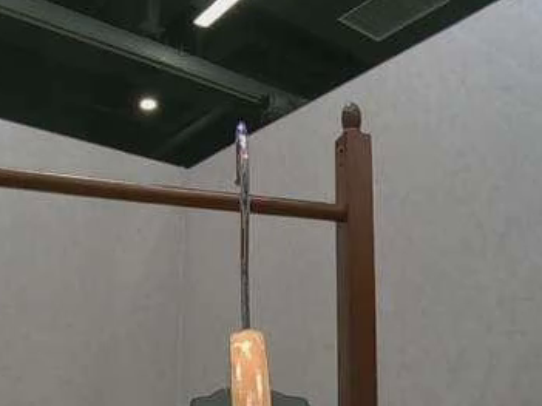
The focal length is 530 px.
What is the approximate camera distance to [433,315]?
3.598ft

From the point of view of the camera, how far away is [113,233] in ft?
5.414

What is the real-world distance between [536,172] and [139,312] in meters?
1.167

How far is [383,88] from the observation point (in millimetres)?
1328

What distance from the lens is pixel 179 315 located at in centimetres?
173.0

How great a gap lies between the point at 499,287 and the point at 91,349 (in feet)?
3.658

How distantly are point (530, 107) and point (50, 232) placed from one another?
4.087 ft

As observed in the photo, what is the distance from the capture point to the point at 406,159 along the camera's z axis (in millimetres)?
1236

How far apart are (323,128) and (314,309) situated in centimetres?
48.5

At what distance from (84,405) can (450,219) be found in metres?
1.107

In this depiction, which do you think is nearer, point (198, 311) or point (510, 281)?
point (510, 281)

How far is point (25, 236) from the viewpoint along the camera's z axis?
1460mm

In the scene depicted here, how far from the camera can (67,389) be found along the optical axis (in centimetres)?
143.3

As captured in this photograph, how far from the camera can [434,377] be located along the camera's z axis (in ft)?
3.497

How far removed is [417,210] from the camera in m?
1.182

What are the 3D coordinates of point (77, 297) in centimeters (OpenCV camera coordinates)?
(-57.7, 28.0, 152.2)

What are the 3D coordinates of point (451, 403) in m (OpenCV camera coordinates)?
(0.350, 0.391, 1.029)

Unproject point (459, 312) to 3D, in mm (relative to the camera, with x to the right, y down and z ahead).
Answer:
(365, 216, 1056)

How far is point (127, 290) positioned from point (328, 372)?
0.706 meters
